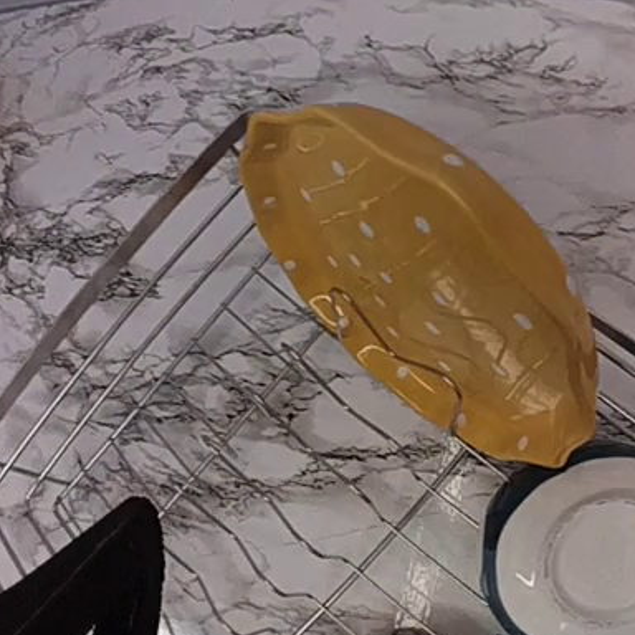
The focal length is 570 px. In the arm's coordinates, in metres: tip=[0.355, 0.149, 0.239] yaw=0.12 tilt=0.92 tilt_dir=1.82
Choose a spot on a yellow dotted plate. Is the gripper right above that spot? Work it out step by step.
Yellow dotted plate: pixel (407, 250)
Spot straight below the gripper: (466, 514)
Error right in the picture ≈ -0.012 m
Error up in the picture ≈ 0.103 m
Picture right, in the arm's axes = (cos(yaw), sin(yaw)) = (cos(0.12), sin(0.12)) = (0.993, 0.120)
Picture up, in the arm's axes = (-sin(yaw), cos(yaw)) = (-0.120, 0.993)
Move = error right · picture right + error up · picture up = -0.012 · (0.993, 0.120) + 0.103 · (-0.120, 0.993) = (-0.024, 0.101) m
Goal = tip + move = (0.355, 0.149) + (-0.024, 0.101) = (0.331, 0.250) m
Length of the move = √((-0.024)² + 0.101²) = 0.104 m
Lined up (within 0.02 m)? 0.104 ≥ 0.02, so no
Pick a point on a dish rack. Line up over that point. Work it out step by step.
Dish rack: pixel (133, 399)
Spot straight below the gripper: (466, 514)
Error right in the picture ≈ -0.224 m
Error up in the picture ≈ 0.068 m
Picture right, in the arm's axes = (cos(yaw), sin(yaw)) = (cos(0.12), sin(0.12)) = (0.993, 0.120)
Picture up, in the arm's axes = (-sin(yaw), cos(yaw)) = (-0.120, 0.993)
Move = error right · picture right + error up · picture up = -0.224 · (0.993, 0.120) + 0.068 · (-0.120, 0.993) = (-0.231, 0.041) m
Goal = tip + move = (0.355, 0.149) + (-0.231, 0.041) = (0.124, 0.190) m
Length of the move = √((-0.231)² + 0.041²) = 0.235 m
Lined up to begin with (within 0.02 m)? 0.235 ≥ 0.02, so no
